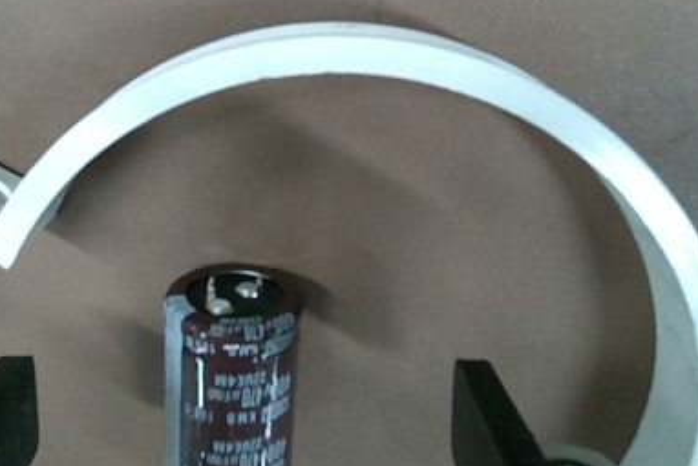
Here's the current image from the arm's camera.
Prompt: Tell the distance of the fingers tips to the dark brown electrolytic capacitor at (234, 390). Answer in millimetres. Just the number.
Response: 19

